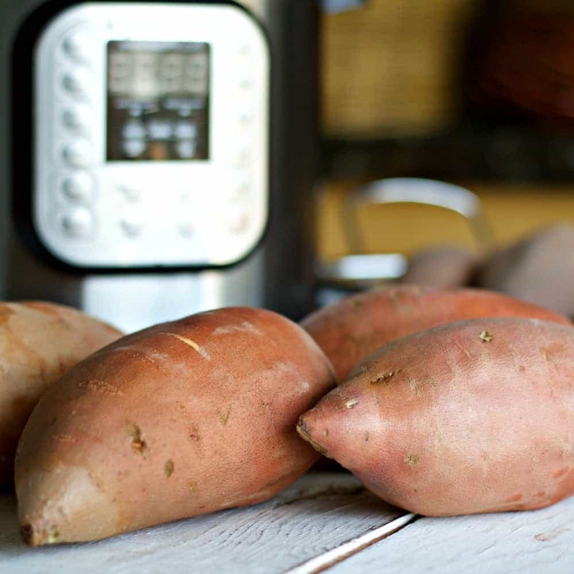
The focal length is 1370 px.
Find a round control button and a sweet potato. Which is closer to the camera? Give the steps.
Round control button: pixel (77, 222), depth ≈ 67.4 cm
Sweet potato: pixel (169, 427), depth ≈ 47.3 cm
Comparison: 47.3 < 67.4
Closer to the camera: sweet potato
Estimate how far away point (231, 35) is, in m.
0.69
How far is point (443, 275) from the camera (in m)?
0.81
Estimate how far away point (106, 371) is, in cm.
47.9
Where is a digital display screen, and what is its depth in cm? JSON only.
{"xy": [158, 101], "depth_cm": 67.4}
